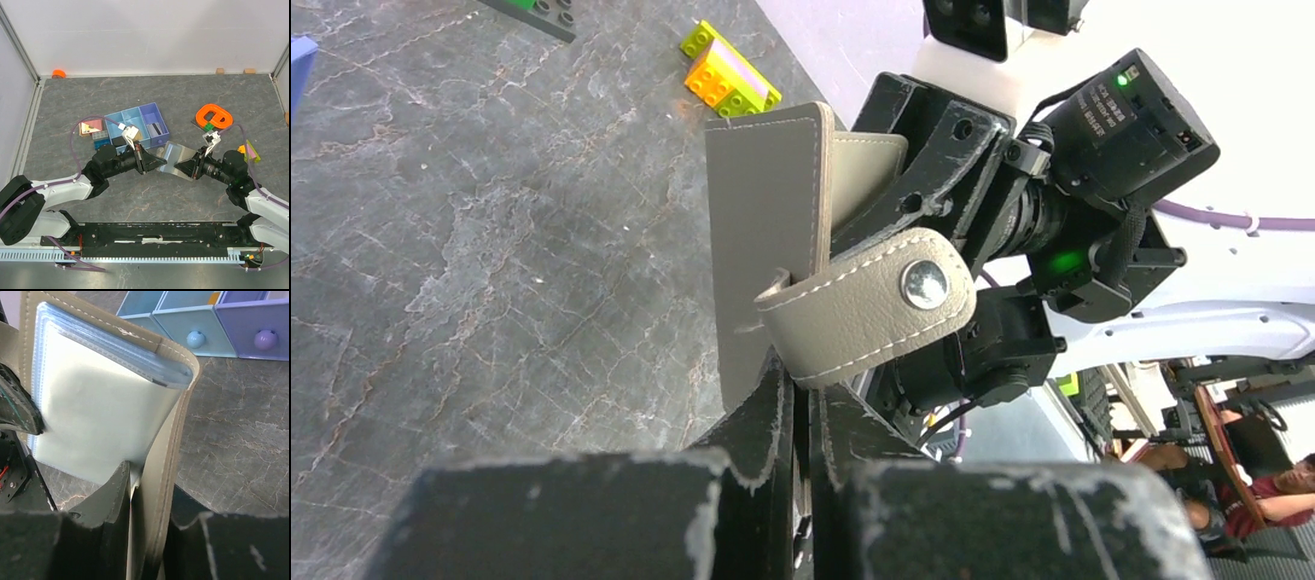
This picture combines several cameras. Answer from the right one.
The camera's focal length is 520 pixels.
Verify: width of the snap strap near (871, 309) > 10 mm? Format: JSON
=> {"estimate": true}
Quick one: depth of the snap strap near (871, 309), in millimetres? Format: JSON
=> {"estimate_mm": 102}
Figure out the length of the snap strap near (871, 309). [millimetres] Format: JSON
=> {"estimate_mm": 41}
